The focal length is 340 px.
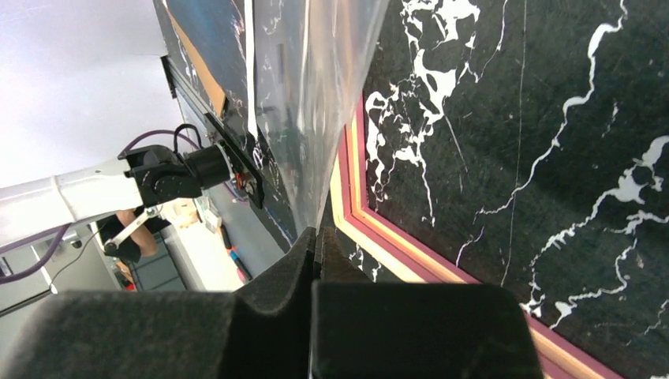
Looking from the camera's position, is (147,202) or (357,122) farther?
(147,202)

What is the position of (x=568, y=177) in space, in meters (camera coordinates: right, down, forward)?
(0.094, -0.006, 0.136)

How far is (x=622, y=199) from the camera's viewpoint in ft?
0.405

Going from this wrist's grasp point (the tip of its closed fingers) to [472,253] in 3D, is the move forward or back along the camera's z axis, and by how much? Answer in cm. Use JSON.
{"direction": "forward", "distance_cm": 4.7}

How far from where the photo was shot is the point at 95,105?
26.20 inches

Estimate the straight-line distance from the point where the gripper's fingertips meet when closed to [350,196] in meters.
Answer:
0.122

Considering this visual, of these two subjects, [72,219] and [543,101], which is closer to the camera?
[543,101]

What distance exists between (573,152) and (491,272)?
0.086 metres

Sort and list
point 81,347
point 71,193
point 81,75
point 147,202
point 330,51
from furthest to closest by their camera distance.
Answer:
point 81,75 → point 147,202 → point 71,193 → point 330,51 → point 81,347

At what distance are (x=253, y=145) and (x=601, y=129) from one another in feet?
1.263

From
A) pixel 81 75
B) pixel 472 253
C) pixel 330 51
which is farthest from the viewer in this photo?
pixel 81 75

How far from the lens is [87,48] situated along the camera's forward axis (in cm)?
59.9

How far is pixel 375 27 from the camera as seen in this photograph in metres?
0.188

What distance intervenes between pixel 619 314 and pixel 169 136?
0.853m

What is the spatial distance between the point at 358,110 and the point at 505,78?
0.343ft

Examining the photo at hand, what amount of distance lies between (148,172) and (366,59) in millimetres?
377

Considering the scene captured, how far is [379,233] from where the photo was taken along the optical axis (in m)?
0.259

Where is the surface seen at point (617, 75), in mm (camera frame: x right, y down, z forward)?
(92, -38, 111)

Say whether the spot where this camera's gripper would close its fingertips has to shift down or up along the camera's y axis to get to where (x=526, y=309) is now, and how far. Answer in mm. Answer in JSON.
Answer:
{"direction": "down", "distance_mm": 45}

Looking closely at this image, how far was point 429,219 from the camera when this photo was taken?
217mm

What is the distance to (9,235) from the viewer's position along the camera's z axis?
0.397 metres

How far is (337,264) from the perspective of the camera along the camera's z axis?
0.097 meters

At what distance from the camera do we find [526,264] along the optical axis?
0.169 meters

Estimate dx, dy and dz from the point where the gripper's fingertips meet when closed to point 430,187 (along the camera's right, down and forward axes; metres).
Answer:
(0.065, -0.021, 0.055)

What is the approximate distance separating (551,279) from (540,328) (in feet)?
0.111

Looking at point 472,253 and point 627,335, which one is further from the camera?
point 472,253

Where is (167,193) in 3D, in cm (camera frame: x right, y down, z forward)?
(-23.7, 0.0, 48.2)
